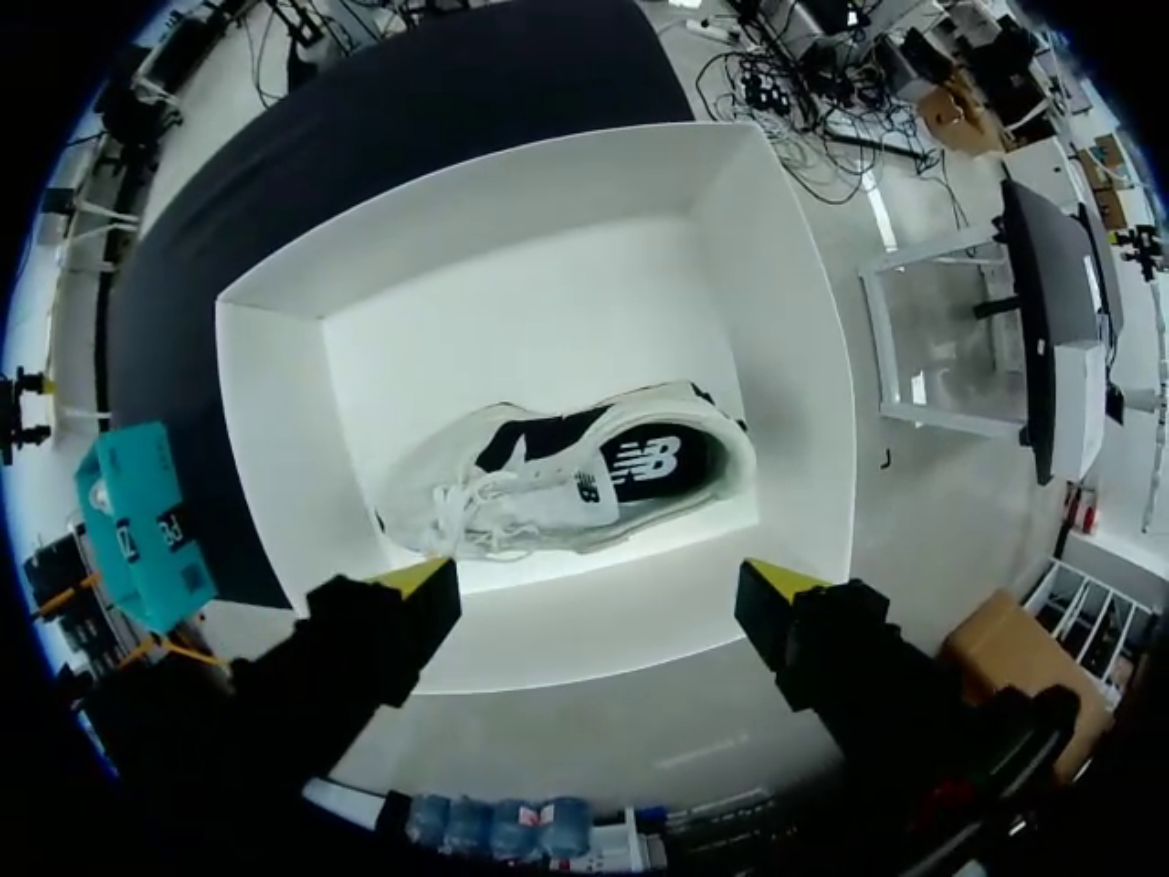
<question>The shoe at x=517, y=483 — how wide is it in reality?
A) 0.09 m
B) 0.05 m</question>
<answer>A)</answer>
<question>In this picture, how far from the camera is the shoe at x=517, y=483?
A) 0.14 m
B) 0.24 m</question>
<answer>B)</answer>
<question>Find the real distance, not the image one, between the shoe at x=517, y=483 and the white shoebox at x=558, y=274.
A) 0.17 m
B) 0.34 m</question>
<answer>A)</answer>
